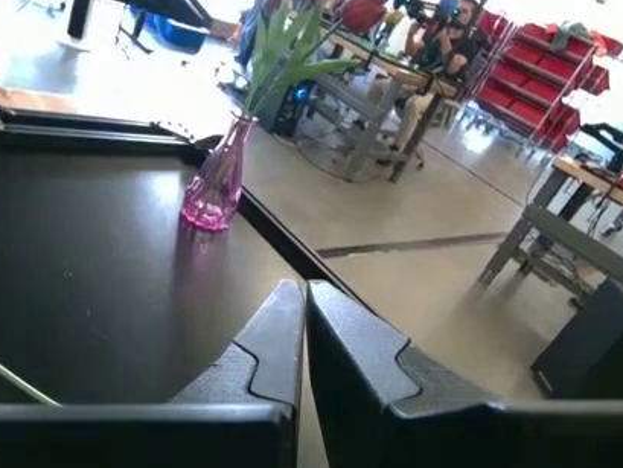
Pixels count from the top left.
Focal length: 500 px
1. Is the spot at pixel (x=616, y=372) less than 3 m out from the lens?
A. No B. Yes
B
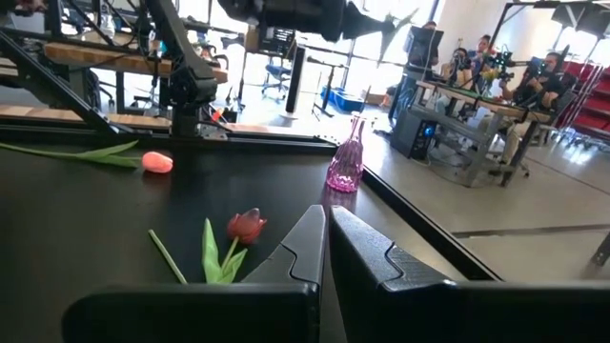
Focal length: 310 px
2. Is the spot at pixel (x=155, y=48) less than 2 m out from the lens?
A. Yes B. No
A
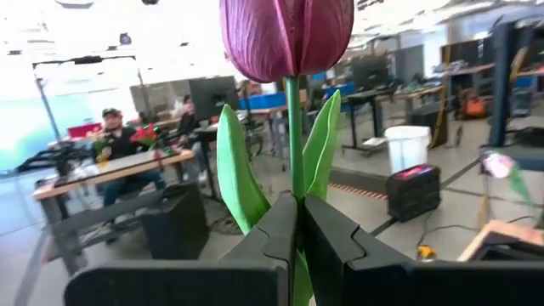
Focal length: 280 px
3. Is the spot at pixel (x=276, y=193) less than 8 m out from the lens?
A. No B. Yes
B
